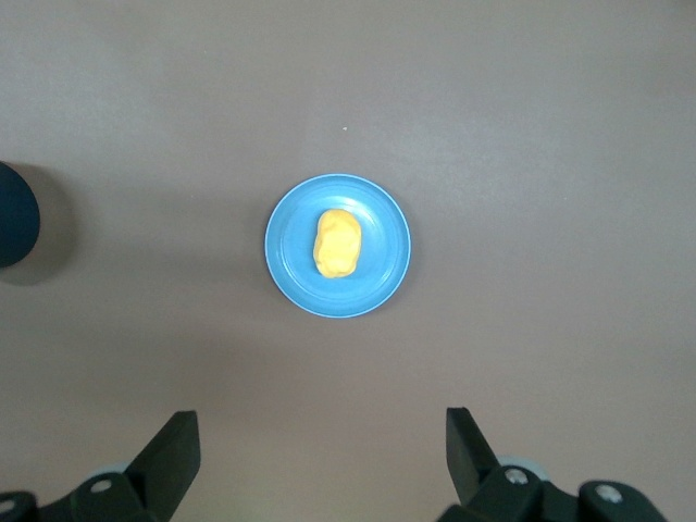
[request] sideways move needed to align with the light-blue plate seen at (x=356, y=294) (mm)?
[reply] 22 millimetres to the right
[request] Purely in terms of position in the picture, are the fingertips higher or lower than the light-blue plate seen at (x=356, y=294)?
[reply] lower
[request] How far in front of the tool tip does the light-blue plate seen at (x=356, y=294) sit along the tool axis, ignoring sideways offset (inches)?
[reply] 16.9 inches
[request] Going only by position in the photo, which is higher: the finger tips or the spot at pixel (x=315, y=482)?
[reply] the finger tips
